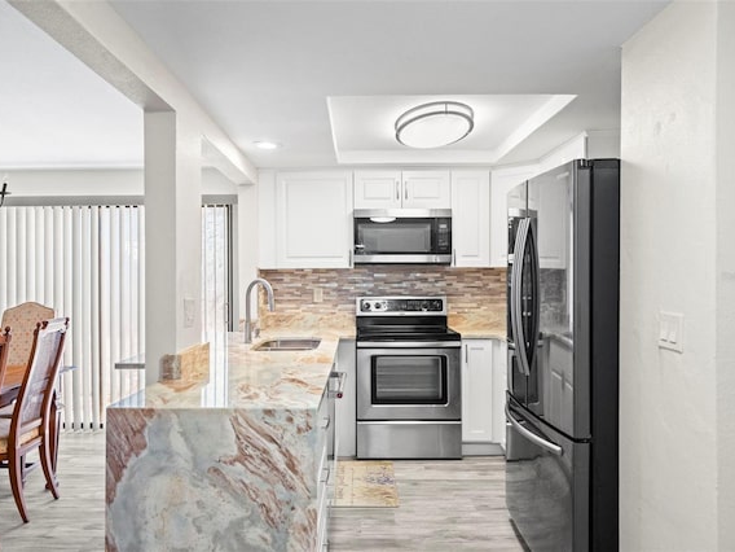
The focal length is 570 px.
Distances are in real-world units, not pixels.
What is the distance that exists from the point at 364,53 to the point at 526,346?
1.50m

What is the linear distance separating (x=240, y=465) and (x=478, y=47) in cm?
172

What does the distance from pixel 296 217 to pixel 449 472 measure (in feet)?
7.29

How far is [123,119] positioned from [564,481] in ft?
10.3

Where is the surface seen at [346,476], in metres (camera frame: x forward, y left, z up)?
(3.86, 0.14, -1.34)

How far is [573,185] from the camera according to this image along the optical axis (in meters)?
2.27

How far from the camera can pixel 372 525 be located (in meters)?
3.13

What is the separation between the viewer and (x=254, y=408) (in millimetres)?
1913

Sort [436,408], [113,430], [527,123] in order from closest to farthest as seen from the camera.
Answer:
1. [113,430]
2. [527,123]
3. [436,408]

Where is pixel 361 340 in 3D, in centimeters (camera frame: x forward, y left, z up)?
(429, 4, -48)

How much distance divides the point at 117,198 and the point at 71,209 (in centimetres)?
43

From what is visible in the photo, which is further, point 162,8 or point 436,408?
point 436,408

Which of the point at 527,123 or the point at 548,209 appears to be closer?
the point at 548,209

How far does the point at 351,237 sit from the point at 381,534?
2270mm

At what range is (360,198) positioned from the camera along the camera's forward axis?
4.55 metres

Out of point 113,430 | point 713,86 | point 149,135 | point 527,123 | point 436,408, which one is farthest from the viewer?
point 436,408

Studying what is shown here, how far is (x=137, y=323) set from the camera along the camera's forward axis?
16.3ft

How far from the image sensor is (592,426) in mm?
2273

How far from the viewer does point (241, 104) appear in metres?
2.77

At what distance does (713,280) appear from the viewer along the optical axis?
5.31ft

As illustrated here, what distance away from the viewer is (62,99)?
3.05 meters

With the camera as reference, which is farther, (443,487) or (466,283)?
(466,283)

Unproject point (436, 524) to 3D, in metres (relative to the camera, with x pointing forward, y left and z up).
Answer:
(3.14, -0.38, -1.35)
